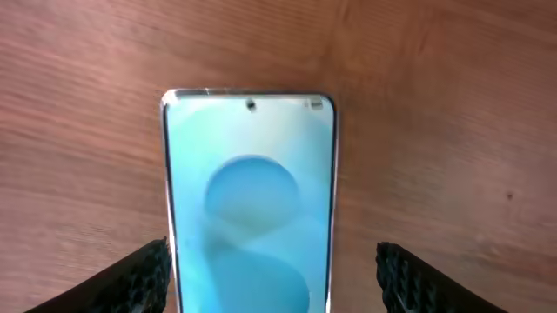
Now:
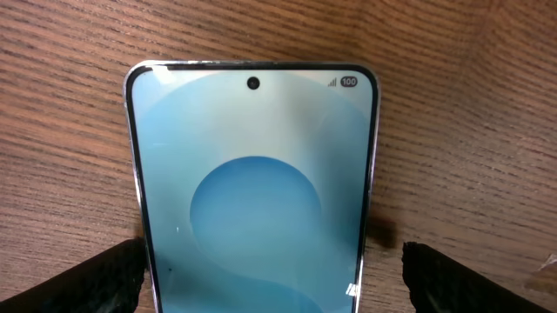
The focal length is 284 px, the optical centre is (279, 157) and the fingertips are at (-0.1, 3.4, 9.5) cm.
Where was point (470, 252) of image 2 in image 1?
[418, 233]
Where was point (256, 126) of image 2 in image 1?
[253, 135]
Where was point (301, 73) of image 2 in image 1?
[284, 98]
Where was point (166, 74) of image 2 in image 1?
[190, 100]
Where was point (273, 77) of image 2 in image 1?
[266, 100]
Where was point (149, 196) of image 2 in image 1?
[174, 187]
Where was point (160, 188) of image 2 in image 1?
[183, 178]
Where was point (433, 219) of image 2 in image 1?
[389, 206]
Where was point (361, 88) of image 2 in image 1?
[326, 108]
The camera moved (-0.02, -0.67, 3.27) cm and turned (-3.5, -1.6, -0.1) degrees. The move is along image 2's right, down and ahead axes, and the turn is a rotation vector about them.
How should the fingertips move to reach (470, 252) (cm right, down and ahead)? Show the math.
In image 1: (418, 233)
Lens distortion: small
Without the rotation = (418, 233) rotated by (3.5, 1.6, 0.1) degrees = (426, 216)
Parallax in x = 426 - 470 = -44 px
Pixels from centre = 426 - 279 = 147 px
Depth = (focal length × move right - pixels from centre × move ahead) / parallax = (284 × (-0.02) - 147 × 3.27) / (-44) = (-5.68 - 480.69) / (-44) = -486.37 / (-44) = 11.1 cm
Right of the camera ≈ 7.6 cm
Down from the camera ≈ 3.8 cm
Offset = (right, down, depth) - fingertips = (7.6, 3.8, 11.1) - (-0.1, 3.4, 9.5) = (7.7, 0.4, 1.6) cm
If I closed now, would that point be between the fingertips? no
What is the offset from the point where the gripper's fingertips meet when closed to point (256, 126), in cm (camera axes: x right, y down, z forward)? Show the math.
In image 1: (253, 135)
Lens distortion: small
Without the rotation = (253, 135) rotated by (3.5, 1.6, 0.1) degrees = (261, 117)
Parallax in y = 117 - 126 = -9 px, too small to triangulate
Estimated depth ≈ 8.3 cm
Right of the camera = (x - centre x) × depth / focal length = (256 - 279) × 8.3 / 284 = -0.7 cm
Down from the camera = (y - centre y) × depth / focal length = (126 - 157) × 8.3 / 284 = -0.9 cm
Offset = (right, down, depth) - fingertips = (-0.7, -0.9, 8.3) - (-0.1, 3.4, 9.5) = (-0.6, -4.3, -1.2) cm
If I closed now, would that point be between the fingertips? no
